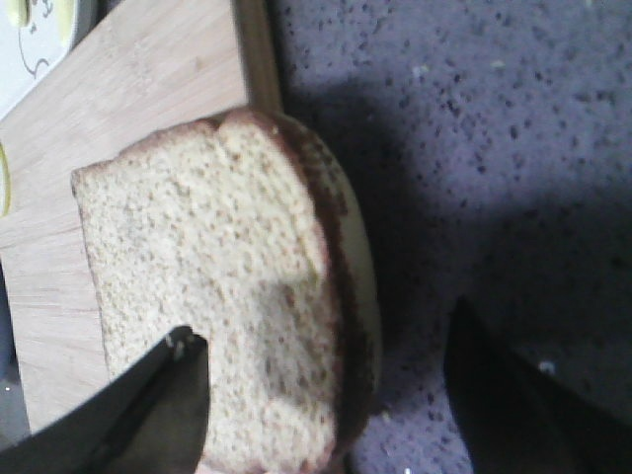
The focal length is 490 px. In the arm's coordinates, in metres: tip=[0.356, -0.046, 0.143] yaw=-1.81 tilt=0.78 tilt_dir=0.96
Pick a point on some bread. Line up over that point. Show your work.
Bread: at (224, 231)
Going straight down, the gripper lands at: (339, 352)
Error right in the image ≈ -0.042 m
Error up in the image ≈ 0.028 m
Image right, in the arm's axes = (cos(yaw), sin(yaw)) = (cos(-1.81), sin(-1.81)) = (-0.237, -0.972)
Image up, in the arm's axes = (-sin(yaw), cos(yaw)) = (0.972, -0.237)
Move = error right × image right + error up × image up = -0.042 × (-0.237, -0.972) + 0.028 × (0.972, -0.237) = (0.037, 0.034) m
New position = tip + move = (0.356, -0.046) + (0.037, 0.034) = (0.393, -0.012) m
Length of the move = √(0.037² + 0.034²) = 0.050 m
Lined up before moving (within 0.02 m)? 0.050 ≥ 0.02, so no
